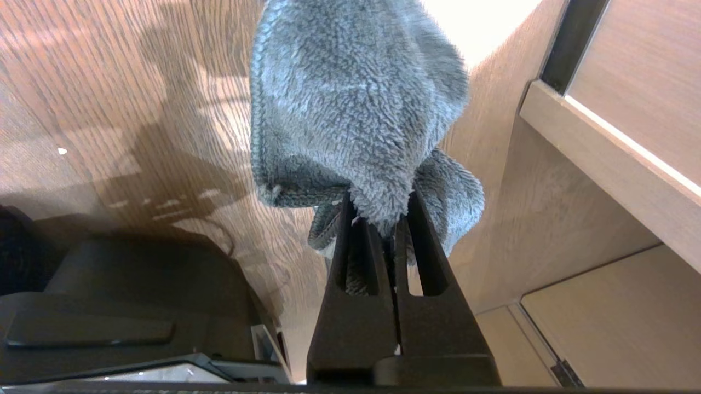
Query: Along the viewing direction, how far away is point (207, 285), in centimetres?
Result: Around 46.1 centimetres.
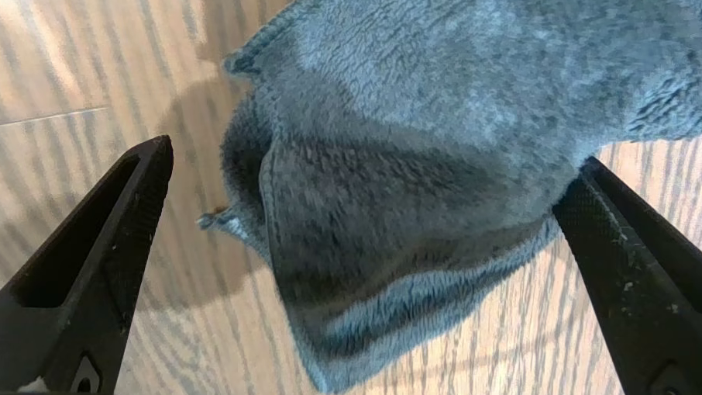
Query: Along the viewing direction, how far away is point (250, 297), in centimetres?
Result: Around 18.6 centimetres.
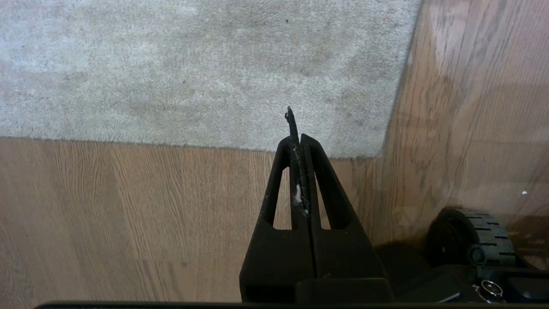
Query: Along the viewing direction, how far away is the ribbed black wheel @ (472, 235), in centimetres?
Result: Around 43.7 centimetres.
